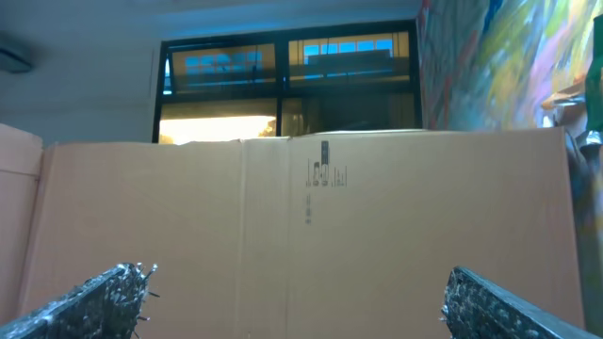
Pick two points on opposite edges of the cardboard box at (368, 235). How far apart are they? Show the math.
Physical size ≈ 151.5 cm
Opposite edges: (30, 241), (572, 232)
Size in pixels = √((572 - 30)² + (241 - 232)²) = 542 px
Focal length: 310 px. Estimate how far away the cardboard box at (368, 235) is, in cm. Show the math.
Depth = focal length · physical size / size in pixels = 310 · 151.5 / 542 = 86.7 cm
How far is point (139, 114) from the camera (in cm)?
300.1
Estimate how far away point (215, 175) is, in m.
0.887
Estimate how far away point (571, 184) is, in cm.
76.2
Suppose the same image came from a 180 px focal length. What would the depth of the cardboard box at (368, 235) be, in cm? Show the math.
Depth = focal length · physical size / size in pixels = 180 · 151.5 / 542 = 50.3 cm
